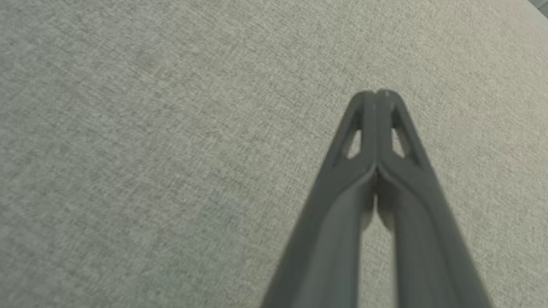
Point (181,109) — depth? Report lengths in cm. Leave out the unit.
16.0
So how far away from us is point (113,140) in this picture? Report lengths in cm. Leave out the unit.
14.8
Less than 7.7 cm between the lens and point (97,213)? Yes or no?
no
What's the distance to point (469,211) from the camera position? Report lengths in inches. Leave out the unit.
7.8
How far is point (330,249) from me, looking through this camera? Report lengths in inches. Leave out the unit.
2.6
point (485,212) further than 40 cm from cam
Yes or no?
no
